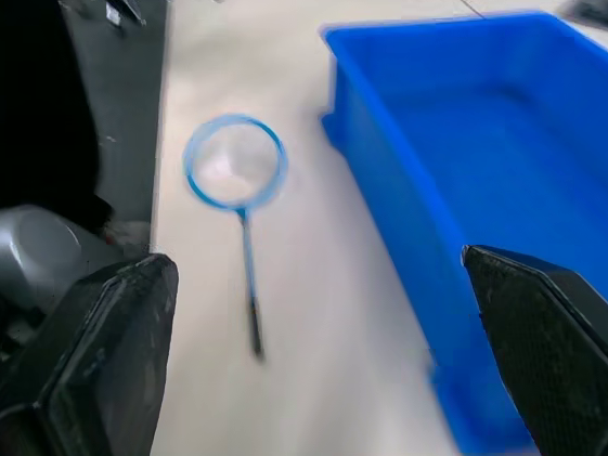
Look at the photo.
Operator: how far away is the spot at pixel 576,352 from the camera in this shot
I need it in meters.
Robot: 0.063 meters
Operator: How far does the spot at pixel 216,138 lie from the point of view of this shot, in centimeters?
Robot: 32.3 centimeters
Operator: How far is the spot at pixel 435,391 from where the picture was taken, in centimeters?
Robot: 20.2 centimeters
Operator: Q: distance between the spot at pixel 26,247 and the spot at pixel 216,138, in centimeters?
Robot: 17.8 centimeters
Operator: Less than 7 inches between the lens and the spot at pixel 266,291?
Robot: No
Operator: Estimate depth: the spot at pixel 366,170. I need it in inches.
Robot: 10.6 inches
